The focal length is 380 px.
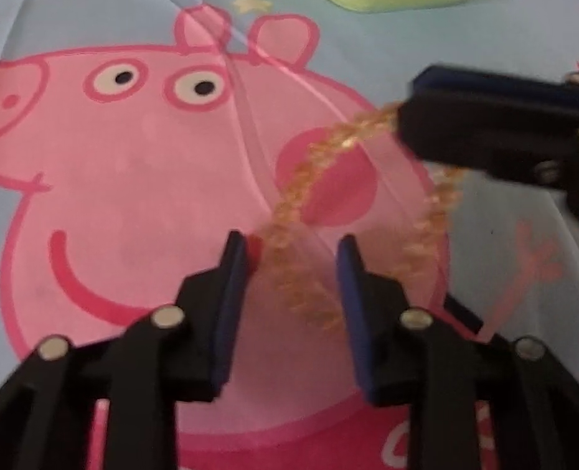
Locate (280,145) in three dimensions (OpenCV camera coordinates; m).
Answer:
(-0.004, -0.037, 0.159)

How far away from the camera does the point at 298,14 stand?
0.700ft

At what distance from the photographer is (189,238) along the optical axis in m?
0.135

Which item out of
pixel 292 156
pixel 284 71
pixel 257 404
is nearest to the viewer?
pixel 257 404

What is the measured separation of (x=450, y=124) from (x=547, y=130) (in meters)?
0.023

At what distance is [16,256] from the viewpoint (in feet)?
0.394

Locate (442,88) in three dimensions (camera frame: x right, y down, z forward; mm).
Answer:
(36, -33, 81)

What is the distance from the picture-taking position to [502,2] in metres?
0.277

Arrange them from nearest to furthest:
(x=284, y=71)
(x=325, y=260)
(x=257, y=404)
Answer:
(x=257, y=404)
(x=325, y=260)
(x=284, y=71)

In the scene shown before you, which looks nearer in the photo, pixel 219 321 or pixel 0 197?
pixel 219 321

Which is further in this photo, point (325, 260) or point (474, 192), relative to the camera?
point (474, 192)

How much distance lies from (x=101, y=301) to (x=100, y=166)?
0.059m

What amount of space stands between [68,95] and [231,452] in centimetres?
17.3

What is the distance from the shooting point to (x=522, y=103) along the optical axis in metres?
0.069

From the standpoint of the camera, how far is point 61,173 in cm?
14.0

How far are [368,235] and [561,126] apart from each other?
0.086 m

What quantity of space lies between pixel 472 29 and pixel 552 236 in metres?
0.176

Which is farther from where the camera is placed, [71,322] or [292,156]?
[292,156]

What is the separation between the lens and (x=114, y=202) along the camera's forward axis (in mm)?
137

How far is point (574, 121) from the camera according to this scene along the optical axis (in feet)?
0.203

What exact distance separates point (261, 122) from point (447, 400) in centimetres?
13.8

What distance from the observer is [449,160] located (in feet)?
0.286

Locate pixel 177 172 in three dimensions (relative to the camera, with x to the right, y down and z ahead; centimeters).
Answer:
(-4.4, -2.4, 14.7)
